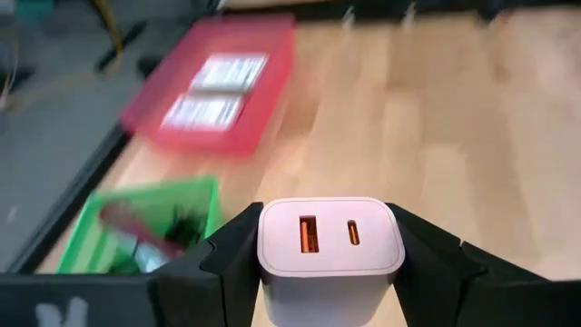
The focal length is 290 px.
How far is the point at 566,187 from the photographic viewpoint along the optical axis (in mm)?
288

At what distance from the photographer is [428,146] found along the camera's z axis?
13.80 inches

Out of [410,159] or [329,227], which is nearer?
[329,227]

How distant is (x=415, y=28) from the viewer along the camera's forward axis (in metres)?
0.510

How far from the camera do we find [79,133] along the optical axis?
1.998 metres

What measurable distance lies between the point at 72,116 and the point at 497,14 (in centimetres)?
257.4

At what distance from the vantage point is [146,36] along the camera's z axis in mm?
2720

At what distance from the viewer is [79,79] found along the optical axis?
247.4cm

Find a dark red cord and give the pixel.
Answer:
[127, 222]

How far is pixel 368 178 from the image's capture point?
1.113ft

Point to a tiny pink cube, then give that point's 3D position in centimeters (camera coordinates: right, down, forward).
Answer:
[331, 250], at (1.1, 2.3, 8.0)

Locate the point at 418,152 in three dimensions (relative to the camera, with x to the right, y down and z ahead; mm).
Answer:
(149, -18, 349)

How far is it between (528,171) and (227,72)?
0.445 meters

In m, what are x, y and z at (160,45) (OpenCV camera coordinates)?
(-1.159, -1.056, 2.549)

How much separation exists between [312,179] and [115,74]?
2.648 metres

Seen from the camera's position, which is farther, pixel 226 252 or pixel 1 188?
pixel 1 188

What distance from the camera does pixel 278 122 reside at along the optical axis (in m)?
0.428

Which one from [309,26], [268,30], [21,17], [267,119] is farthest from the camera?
[21,17]

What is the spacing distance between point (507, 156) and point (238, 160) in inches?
12.53
